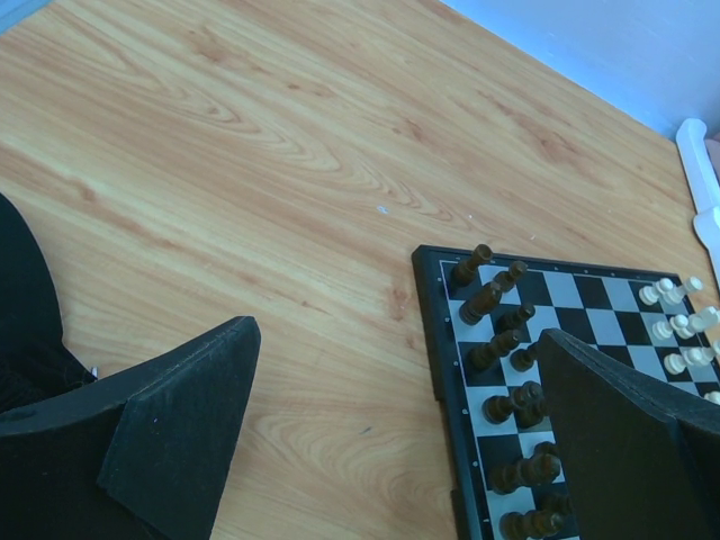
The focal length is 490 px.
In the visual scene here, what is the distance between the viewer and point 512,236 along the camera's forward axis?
1.373 feet

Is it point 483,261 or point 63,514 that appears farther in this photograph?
point 483,261

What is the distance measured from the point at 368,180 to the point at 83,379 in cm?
24.1

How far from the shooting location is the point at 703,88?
0.580 metres

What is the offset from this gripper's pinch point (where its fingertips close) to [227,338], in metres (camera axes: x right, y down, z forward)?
(-0.045, -0.003, -0.022)

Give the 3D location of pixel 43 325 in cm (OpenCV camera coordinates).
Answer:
(-15.0, 2.7, 24.1)

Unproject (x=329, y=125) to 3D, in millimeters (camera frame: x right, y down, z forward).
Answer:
(-25, -121, 411)

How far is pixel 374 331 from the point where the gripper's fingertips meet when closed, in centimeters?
18.0

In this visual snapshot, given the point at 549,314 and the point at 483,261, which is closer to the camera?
the point at 483,261

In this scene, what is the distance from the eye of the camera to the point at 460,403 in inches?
11.91

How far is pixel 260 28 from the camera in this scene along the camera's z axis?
0.443 m

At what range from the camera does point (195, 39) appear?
1.339ft

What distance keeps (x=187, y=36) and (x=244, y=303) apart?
243 millimetres

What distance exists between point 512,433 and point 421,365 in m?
0.073

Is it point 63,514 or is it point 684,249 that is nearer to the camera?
point 63,514

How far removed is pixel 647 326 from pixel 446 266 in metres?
0.194

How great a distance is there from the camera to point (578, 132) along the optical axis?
0.543 meters

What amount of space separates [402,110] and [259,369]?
28.0 cm

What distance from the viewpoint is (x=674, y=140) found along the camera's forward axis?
62.1 cm

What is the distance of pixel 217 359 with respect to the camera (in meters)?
0.120

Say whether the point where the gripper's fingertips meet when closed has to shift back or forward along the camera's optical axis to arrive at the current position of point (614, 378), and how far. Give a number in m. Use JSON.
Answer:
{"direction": "back", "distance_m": 0.055}

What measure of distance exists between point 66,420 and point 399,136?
39.6 centimetres

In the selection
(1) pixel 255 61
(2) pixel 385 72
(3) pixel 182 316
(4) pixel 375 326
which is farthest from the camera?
(2) pixel 385 72

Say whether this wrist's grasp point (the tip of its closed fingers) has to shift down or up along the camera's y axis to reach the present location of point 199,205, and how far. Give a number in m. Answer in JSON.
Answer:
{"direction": "up", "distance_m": 0.063}

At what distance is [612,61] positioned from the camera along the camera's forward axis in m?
0.588

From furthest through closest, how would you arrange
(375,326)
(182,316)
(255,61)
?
(255,61) → (375,326) → (182,316)

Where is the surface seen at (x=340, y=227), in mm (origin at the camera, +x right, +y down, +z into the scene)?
(-14, -31, 361)
